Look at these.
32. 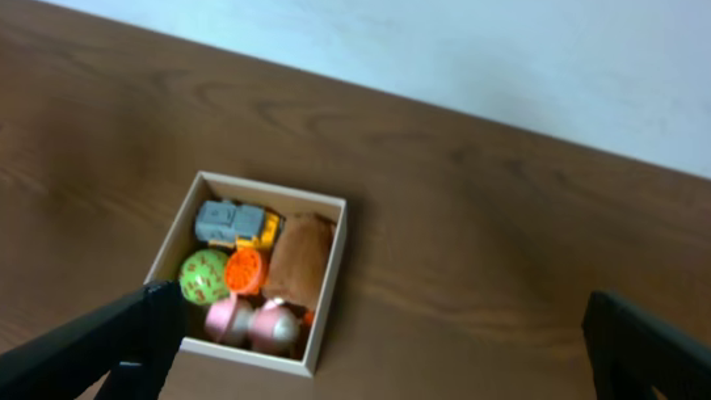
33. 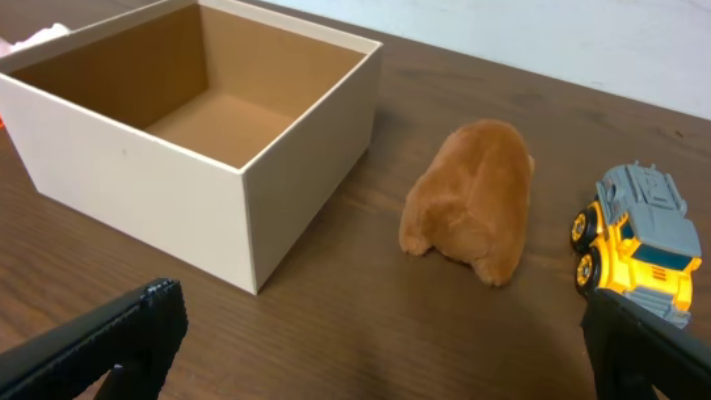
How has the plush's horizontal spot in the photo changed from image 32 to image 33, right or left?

Right

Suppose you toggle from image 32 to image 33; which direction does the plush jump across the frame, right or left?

Right

